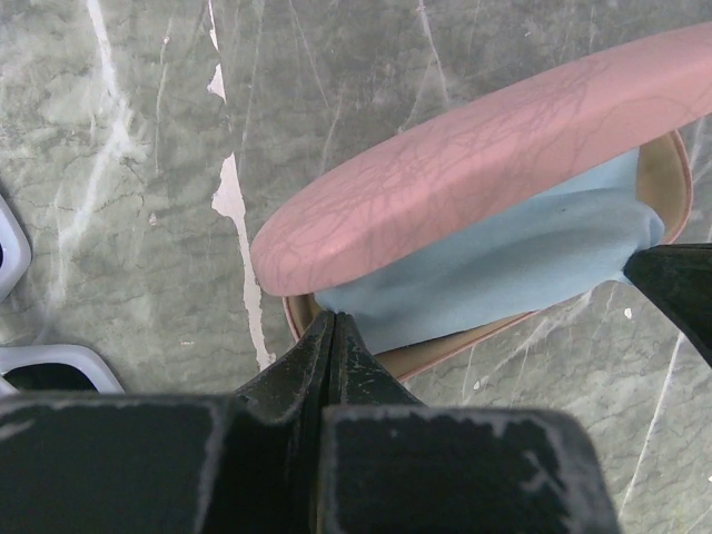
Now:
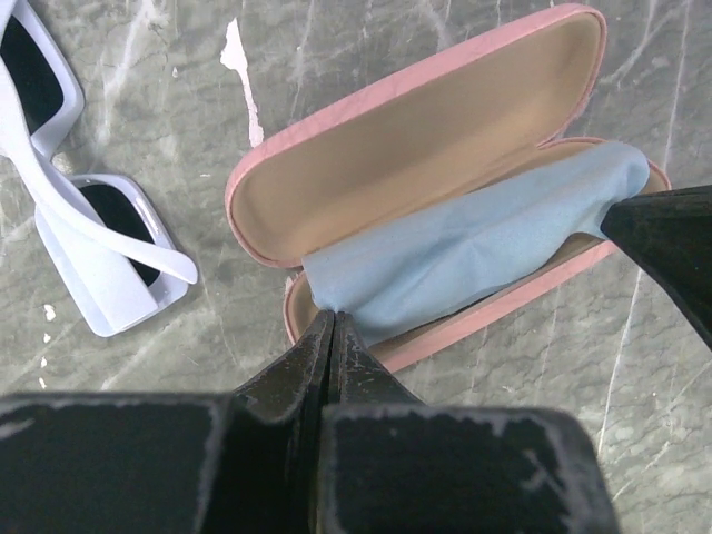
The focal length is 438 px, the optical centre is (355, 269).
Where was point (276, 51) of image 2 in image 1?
[281, 195]
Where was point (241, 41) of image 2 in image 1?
[239, 182]
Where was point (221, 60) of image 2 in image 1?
[213, 205]
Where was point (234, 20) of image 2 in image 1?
[231, 156]
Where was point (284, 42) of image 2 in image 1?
[292, 185]
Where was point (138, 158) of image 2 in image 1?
[102, 323]
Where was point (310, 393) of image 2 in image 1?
on the gripper
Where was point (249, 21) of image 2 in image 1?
[250, 158]
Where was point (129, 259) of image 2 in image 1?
hidden
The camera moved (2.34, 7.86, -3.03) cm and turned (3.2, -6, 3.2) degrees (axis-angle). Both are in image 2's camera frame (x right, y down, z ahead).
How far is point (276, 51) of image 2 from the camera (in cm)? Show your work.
Same point in image 1: (281, 195)
Lens distortion: small
Without the rotation = (281, 195) rotated by (-3.2, 6, -3.2) degrees = (325, 224)
Disparity in y = 224 - 51 = 173 px
Pixels from centre = 224 - 269 = -45 px
Depth = (focal length * move down - pixels from centre * move ahead) / disparity = (438 * 7.86 - (-45) * (-3.03)) / 173 = (3442.68 - 136.35) / 173 = 3306.33 / 173 = 19.1 cm
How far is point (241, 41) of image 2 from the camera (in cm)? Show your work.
Same point in image 1: (239, 182)
Lens distortion: small
Without the rotation = (239, 182) rotated by (-3.2, 6, -3.2) degrees = (284, 214)
Disparity in y = 214 - 41 = 173 px
Pixels from centre = 214 - 269 = -55 px
Depth = (focal length * move down - pixels from centre * move ahead) / disparity = (438 * 7.86 - (-55) * (-3.03)) / 173 = (3442.68 - 166.65) / 173 = 3276.03 / 173 = 18.9 cm
